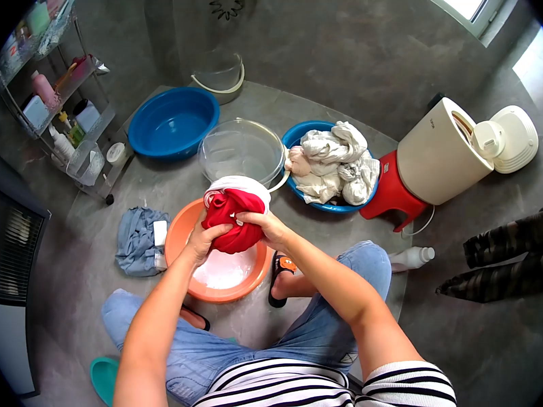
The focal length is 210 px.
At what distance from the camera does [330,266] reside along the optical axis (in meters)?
0.367

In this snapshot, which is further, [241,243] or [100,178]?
[100,178]

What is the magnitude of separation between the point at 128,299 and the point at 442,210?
4.003 feet

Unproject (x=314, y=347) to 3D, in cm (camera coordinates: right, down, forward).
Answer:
(9.1, 30.7, 36.4)

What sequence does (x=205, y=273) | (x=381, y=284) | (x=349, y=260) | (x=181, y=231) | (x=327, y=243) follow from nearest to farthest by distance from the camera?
(x=381, y=284)
(x=349, y=260)
(x=181, y=231)
(x=205, y=273)
(x=327, y=243)

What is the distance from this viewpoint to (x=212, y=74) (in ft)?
3.188

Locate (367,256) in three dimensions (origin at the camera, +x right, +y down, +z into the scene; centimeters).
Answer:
(20.0, 11.1, 39.6)

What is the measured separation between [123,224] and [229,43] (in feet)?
3.622

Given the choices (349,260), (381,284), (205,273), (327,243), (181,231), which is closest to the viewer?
(381,284)

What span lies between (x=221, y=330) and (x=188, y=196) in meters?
0.581

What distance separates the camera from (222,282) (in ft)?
2.433

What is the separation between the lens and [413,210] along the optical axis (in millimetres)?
766

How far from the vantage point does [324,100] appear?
1.188 m

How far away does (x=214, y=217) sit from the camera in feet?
1.328

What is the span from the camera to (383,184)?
2.691 feet

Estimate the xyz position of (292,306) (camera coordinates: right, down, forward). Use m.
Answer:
(0.083, 0.417, 0.774)

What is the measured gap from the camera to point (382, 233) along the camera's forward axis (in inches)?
37.43

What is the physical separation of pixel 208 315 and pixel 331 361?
0.534 m

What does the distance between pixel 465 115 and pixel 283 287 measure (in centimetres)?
100.6

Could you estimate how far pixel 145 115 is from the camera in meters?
0.844

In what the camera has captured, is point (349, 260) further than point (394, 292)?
No

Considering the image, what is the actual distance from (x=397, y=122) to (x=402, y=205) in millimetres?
641

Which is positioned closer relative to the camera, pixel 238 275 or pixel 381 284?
pixel 381 284
